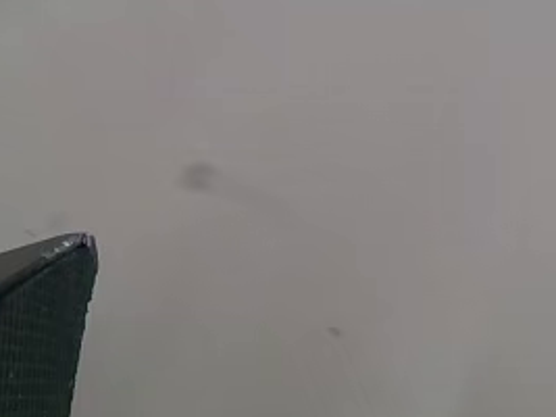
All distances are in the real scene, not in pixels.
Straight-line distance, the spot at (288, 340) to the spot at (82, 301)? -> 0.067 m
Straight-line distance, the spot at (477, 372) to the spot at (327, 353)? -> 0.028 m
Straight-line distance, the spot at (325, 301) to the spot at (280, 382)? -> 0.023 m
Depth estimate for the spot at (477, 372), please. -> 0.153 m
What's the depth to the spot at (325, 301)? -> 0.168 m
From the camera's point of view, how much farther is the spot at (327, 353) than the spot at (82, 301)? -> 0.059 m
